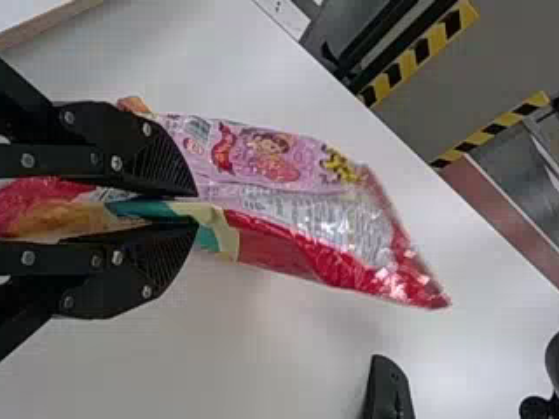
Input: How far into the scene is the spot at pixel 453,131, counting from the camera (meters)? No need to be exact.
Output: 2.16 meters
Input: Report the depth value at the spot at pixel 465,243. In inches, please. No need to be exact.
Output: 23 inches
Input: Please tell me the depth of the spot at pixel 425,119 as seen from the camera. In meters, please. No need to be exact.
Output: 2.16 meters
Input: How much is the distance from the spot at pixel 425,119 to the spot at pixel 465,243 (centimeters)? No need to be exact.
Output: 177 centimeters
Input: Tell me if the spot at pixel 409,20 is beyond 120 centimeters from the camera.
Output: Yes
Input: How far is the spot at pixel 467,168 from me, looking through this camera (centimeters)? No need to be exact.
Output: 307 centimeters
